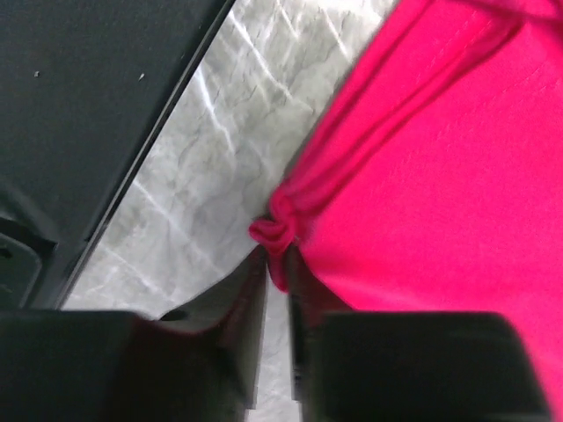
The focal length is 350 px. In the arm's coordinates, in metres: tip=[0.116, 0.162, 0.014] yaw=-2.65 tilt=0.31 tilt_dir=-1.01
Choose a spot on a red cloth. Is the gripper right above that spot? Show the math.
Red cloth: pixel (419, 201)
Going straight down, the gripper lands at: (276, 249)
Offset right in the image ≈ 0.058 m
Offset up in the image ≈ 0.025 m
Image right, in the arm's axes = (cos(yaw), sin(yaw)) = (cos(-2.65), sin(-2.65)) = (-0.882, -0.472)
Image up, in the arm's axes = (-sin(yaw), cos(yaw)) = (0.472, -0.882)
Move = offset right × image right + offset up × image up = 0.058 × (-0.882, -0.472) + 0.025 × (0.472, -0.882) = (-0.039, -0.049) m
New position = tip + move = (0.116, 0.162) + (-0.039, -0.049) = (0.077, 0.113) m
Distance to move = √((-0.039)² + (-0.049)²) = 0.063 m
Lined up (within 0.02 m)? 0.063 ≥ 0.02, so no
